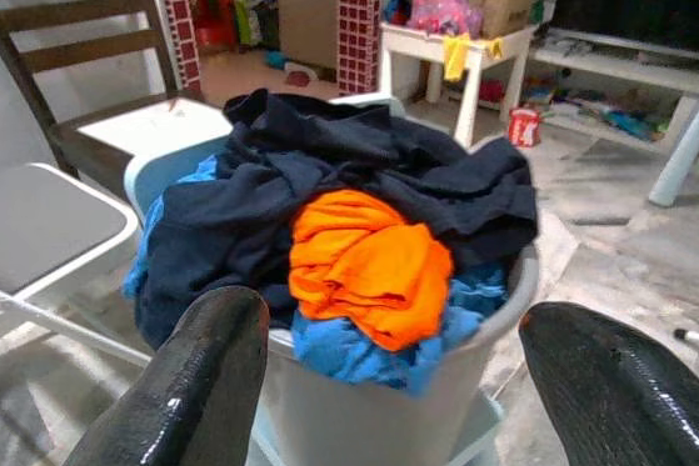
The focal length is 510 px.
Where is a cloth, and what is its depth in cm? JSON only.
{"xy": [334, 349], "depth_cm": 36.7}
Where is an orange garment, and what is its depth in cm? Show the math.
Pixel: (375, 270)
Edge pixels: (294, 239), (445, 298)
Size in the image = sqrt((445 - 294)^2 + (298 - 239)^2) = 162 px
Real size: about 13.4 cm
Depth = focal length * real size / size in the image = 510 * 13.4 / 162 = 42.2 cm
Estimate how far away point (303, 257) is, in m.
0.405
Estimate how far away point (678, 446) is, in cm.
6.1
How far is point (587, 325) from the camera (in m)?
0.084
